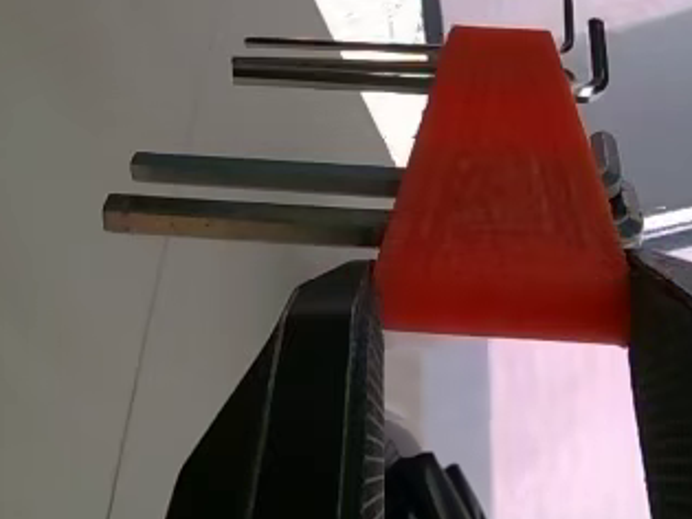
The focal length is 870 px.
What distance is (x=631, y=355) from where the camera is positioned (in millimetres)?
96

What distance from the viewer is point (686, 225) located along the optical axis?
2.779ft

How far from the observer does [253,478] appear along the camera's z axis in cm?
6.6

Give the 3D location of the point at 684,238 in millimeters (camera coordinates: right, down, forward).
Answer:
(335, -21, 844)

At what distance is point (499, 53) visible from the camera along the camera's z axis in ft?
0.460

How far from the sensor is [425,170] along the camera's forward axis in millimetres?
113

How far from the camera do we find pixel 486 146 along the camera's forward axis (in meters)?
0.116

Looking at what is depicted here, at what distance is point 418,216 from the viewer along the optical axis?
10.6 centimetres

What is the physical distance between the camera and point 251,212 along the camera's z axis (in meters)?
0.118

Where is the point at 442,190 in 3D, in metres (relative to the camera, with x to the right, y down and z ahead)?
(0.012, -0.009, 0.110)

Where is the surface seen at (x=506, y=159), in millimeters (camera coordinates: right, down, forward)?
(21, -13, 114)

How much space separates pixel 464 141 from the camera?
0.117 meters
